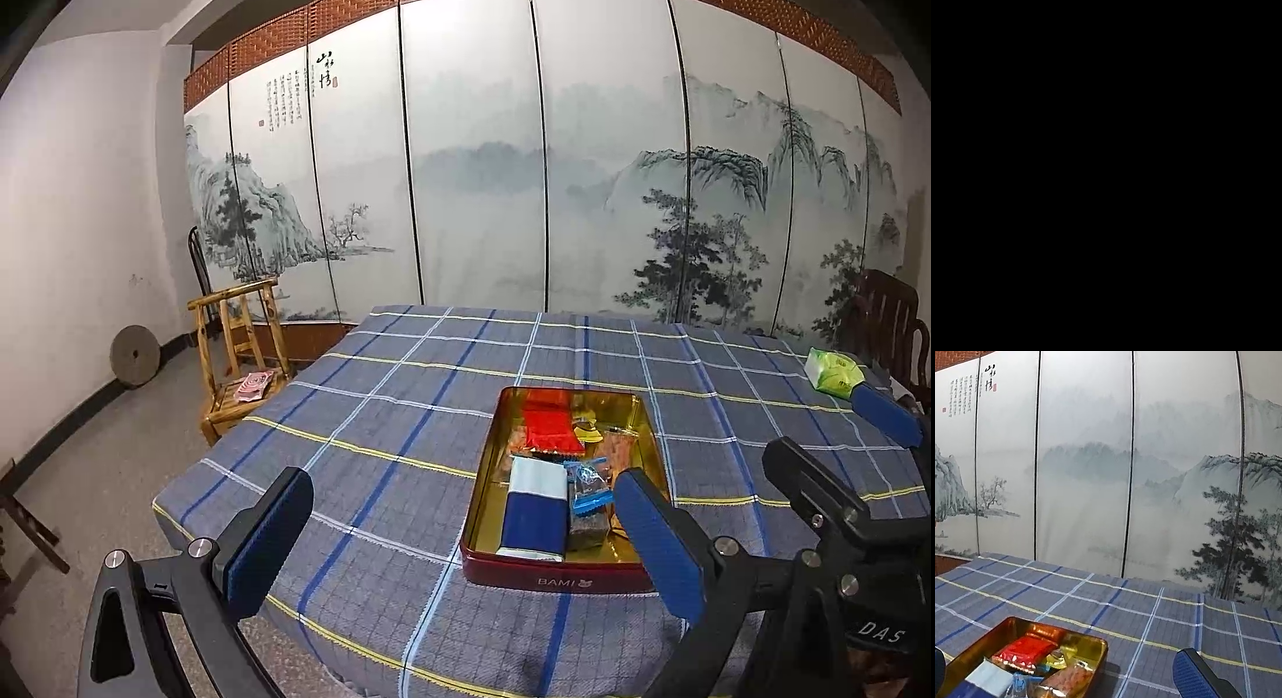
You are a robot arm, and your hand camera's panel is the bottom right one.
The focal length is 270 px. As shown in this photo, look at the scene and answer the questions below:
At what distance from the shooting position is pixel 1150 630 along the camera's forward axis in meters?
0.507

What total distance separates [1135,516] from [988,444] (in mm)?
958

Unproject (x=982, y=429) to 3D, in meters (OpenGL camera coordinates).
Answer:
(-0.737, 0.613, -1.468)

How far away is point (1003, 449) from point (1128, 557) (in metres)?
0.912

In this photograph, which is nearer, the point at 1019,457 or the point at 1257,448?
the point at 1257,448

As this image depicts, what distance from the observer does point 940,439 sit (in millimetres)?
1559

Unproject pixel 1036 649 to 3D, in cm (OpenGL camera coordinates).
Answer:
(-10.2, -18.1, -35.6)

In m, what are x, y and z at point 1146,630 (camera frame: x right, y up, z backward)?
(0.081, -0.205, -0.506)

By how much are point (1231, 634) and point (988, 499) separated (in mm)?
1478

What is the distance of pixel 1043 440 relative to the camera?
133.4 cm

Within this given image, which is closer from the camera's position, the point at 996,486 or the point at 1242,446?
the point at 1242,446

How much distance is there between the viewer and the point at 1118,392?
1.186 metres

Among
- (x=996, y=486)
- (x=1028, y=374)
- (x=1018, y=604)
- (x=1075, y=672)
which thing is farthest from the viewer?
(x=996, y=486)

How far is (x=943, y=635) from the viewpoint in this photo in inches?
15.44

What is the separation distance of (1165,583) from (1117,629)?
79.0 centimetres

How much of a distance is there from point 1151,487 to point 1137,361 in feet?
2.022

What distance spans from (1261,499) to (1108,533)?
738 millimetres

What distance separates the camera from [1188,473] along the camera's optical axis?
1147mm

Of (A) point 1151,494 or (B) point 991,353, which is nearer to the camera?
(A) point 1151,494

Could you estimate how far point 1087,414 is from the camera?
4.091 ft

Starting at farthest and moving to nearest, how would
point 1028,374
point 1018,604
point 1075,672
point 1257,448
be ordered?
point 1028,374
point 1257,448
point 1018,604
point 1075,672

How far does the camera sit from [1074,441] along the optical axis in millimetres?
1287

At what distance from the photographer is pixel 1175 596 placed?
0.684 meters
